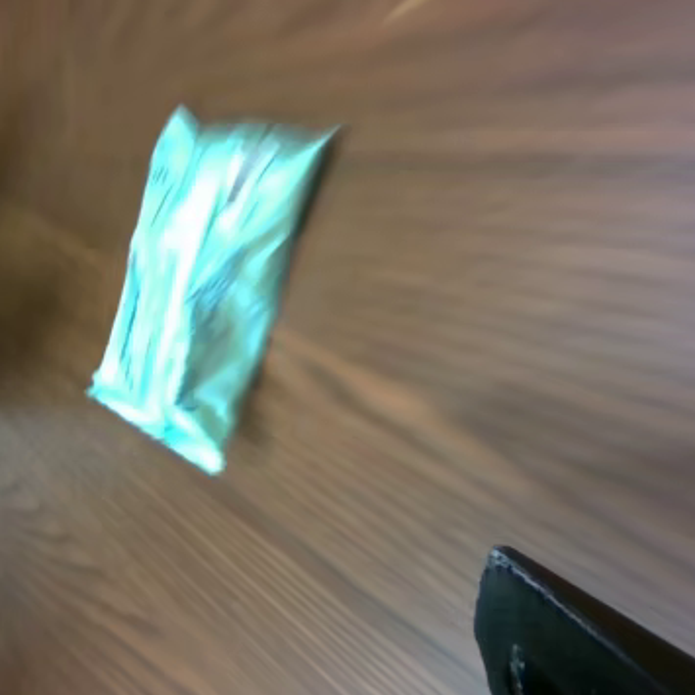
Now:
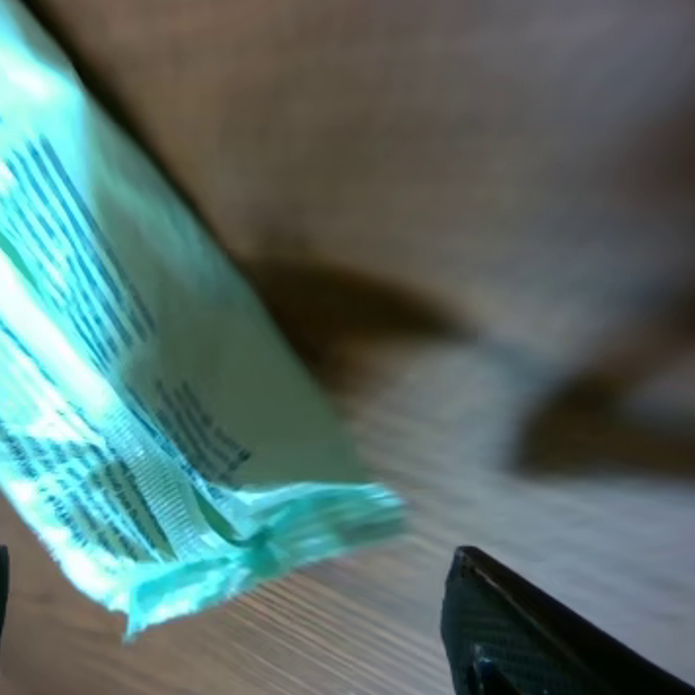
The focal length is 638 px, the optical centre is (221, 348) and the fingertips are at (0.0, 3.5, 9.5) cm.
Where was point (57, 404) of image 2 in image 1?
[151, 340]
